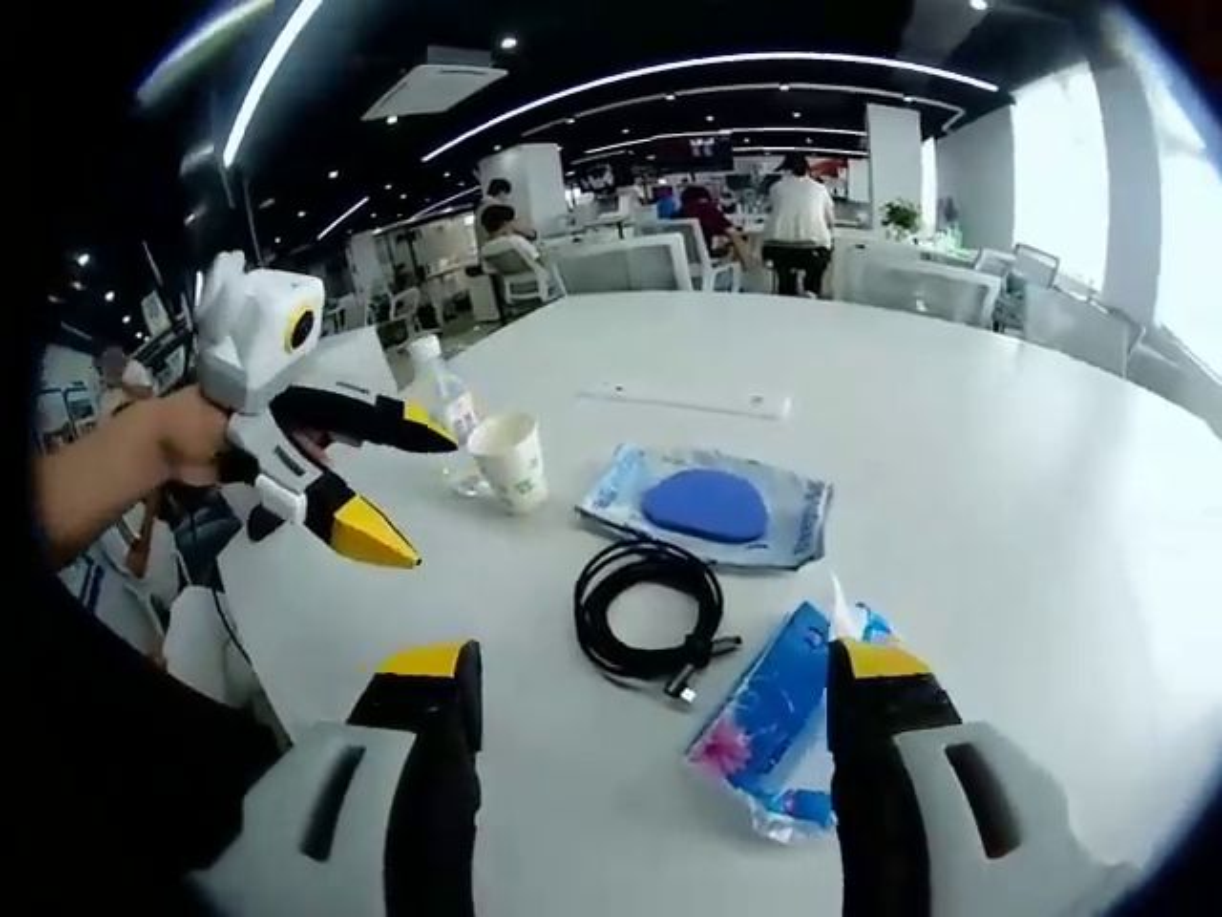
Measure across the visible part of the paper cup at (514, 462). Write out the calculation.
True size: about 6.1 cm
Edges: (479, 468), (542, 459)
Size in pixels = sqrt((542 - 479)^2 + (468 - 459)^2) = 64 px
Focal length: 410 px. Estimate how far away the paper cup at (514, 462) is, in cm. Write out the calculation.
Depth = focal length * true size / size in pixels = 410 * 6.1 / 64 = 39.1 cm
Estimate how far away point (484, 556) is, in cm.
35.4
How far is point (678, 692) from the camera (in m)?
0.22
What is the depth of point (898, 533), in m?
0.31
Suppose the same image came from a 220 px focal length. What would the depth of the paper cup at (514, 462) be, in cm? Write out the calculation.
Depth = focal length * true size / size in pixels = 220 * 6.1 / 64 = 21.0 cm
